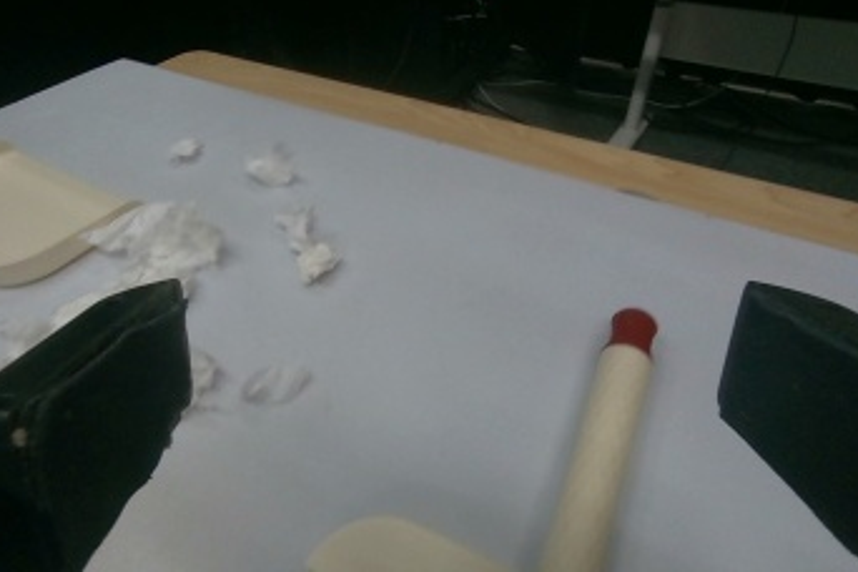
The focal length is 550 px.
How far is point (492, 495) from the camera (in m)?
0.223
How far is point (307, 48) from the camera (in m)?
1.691
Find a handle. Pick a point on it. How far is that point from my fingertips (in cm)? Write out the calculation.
Where the fingertips would meet: at (441, 312), depth ≈ 11.2 cm
Handle: at (580, 528), depth ≈ 20.3 cm
Forward = object depth − fingertip depth = 20.3 − 11.2 = 9.1 cm
Right of the fingertips ≈ 6.0 cm
Down from the fingertips ≈ 8.8 cm
Distance = √(forward² + right² + down²) = √(9.1² + 6.0² + 8.8²) = 14.0 cm
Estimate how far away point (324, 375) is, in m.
0.270
